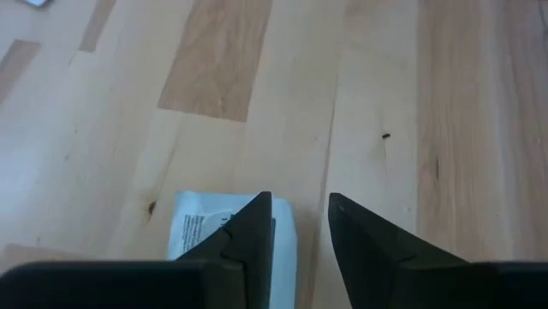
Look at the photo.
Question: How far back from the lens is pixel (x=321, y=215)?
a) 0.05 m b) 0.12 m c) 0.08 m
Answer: b

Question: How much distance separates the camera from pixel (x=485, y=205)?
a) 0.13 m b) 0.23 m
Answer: a

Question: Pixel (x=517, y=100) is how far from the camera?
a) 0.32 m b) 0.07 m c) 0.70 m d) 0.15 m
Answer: d

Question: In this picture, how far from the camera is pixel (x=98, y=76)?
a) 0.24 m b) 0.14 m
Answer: b

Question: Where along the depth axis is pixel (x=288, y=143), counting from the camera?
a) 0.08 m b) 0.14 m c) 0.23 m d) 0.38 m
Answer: b

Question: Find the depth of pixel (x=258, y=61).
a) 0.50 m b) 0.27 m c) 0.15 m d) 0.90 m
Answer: c

